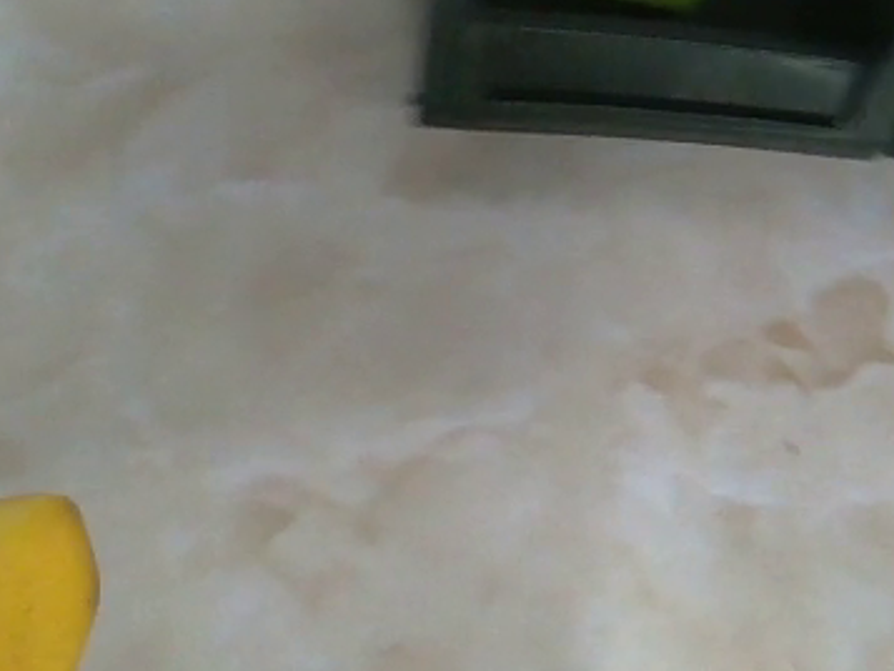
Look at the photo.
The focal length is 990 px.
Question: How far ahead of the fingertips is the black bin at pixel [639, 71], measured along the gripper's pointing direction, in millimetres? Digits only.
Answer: 146

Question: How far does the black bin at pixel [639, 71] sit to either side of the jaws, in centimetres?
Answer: right by 1.3

